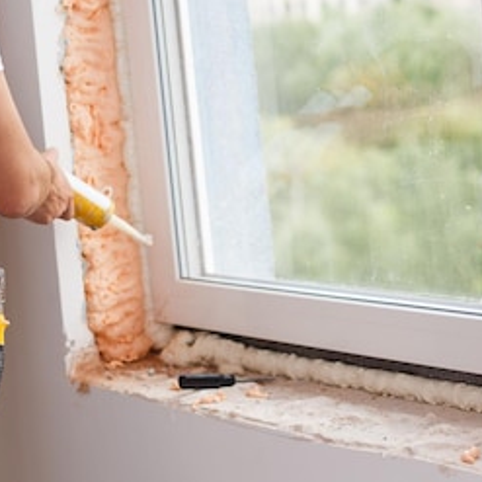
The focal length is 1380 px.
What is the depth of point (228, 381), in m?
1.99
